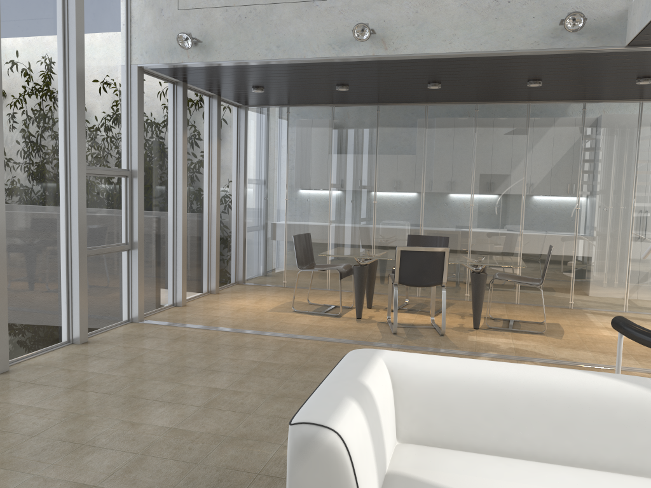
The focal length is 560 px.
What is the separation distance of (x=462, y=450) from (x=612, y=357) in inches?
137

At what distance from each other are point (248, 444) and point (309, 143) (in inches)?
222

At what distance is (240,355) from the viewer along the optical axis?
494 centimetres

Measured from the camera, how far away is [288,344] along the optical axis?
533cm

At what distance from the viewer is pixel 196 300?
730 centimetres

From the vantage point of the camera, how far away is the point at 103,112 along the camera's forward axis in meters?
5.48

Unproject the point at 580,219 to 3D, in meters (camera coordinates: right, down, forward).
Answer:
(3.31, -0.32, 7.31)

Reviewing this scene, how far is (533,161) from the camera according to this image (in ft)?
24.4

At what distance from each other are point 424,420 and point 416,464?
0.77ft

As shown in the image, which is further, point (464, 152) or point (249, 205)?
point (249, 205)

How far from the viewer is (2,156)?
4.21 meters

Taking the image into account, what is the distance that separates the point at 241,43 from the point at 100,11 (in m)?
1.36

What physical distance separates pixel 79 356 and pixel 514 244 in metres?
5.50

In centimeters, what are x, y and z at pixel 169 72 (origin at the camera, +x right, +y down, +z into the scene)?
(-170, -186, 613)

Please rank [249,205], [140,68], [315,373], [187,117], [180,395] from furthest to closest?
[249,205] → [187,117] → [140,68] → [315,373] → [180,395]

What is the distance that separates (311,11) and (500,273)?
356 cm

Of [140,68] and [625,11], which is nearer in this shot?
[625,11]

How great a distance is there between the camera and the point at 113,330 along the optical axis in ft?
18.7

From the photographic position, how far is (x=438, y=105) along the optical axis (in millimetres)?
7765

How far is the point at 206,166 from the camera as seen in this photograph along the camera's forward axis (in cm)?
758

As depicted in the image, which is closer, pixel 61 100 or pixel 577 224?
pixel 61 100

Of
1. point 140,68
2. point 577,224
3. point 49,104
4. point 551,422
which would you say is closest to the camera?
point 551,422

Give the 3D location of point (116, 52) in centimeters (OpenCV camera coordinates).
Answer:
(-209, -191, 562)
